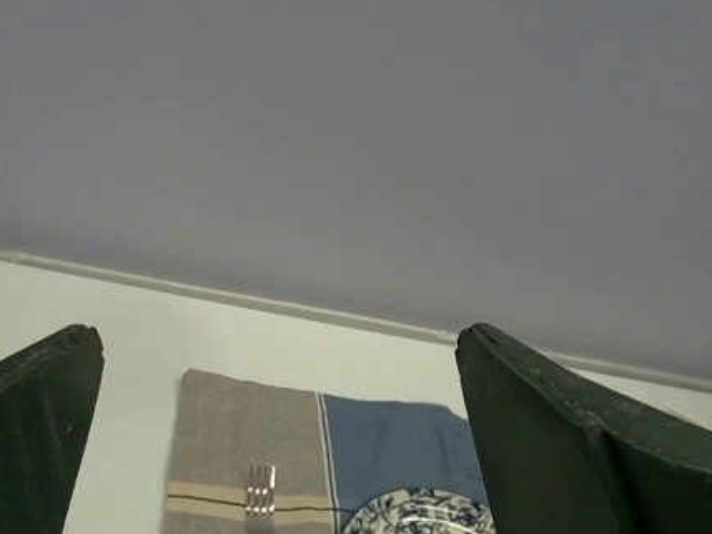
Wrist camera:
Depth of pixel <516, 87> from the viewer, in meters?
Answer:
Around 0.680m.
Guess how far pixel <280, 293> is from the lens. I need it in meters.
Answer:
It's about 0.808m away.
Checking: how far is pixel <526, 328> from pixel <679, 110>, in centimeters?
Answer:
~31.9cm
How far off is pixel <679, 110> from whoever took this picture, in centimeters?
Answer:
I'd estimate 71.1cm.
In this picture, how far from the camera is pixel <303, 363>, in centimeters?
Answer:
72.2cm.
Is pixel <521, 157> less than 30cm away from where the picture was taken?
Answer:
no
